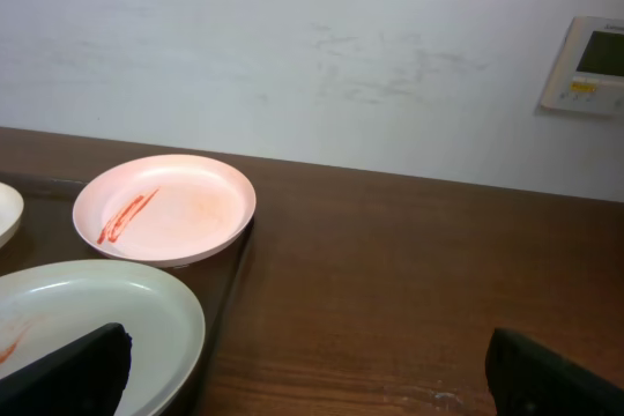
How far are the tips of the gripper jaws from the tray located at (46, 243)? 16 inches.
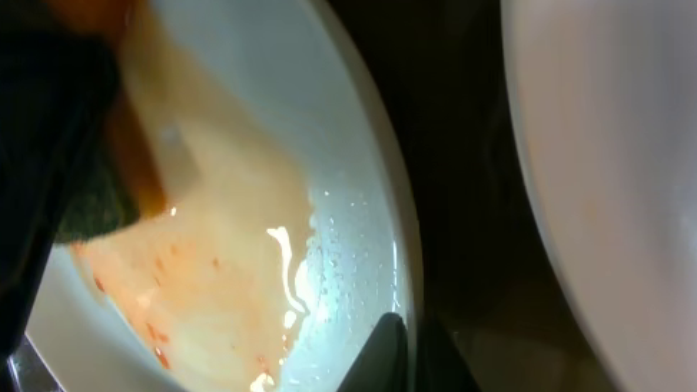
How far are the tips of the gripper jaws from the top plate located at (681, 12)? 3 inches.
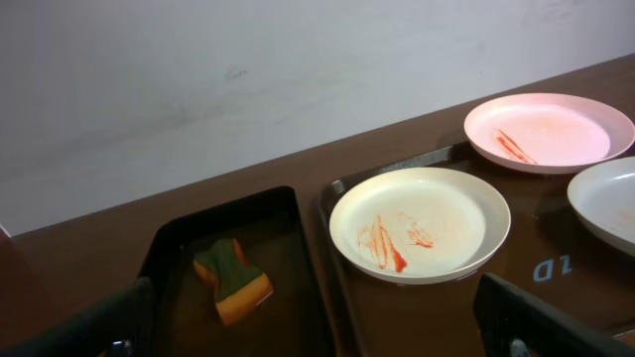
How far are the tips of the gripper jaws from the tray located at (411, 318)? 8 inches.
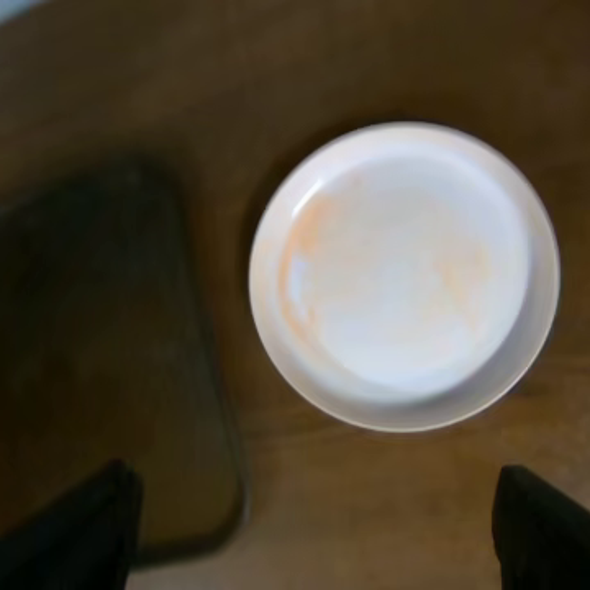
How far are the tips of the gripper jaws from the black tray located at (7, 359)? 17 inches.
